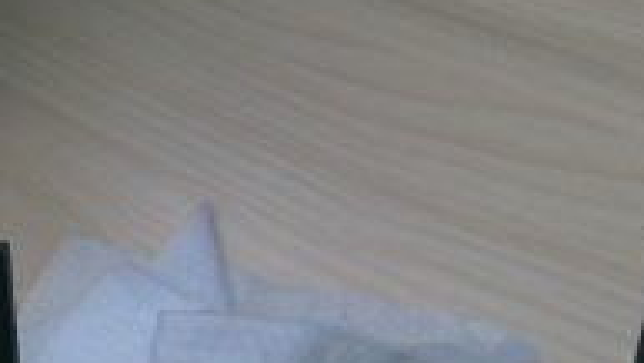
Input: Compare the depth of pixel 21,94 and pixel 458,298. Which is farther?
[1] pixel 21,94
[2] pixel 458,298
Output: [1]
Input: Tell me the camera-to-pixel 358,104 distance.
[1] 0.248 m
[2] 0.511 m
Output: [1]
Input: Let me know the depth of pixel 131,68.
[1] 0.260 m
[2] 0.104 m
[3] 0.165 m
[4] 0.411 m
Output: [1]
